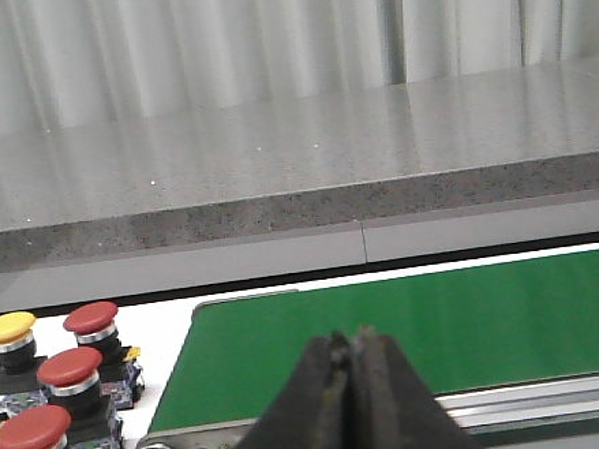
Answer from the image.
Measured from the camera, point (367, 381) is 95 millimeters away.
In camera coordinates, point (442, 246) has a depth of 667 millimeters.
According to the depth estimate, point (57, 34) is 1224 millimeters from the camera.
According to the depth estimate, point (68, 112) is 1262 millimeters from the camera.
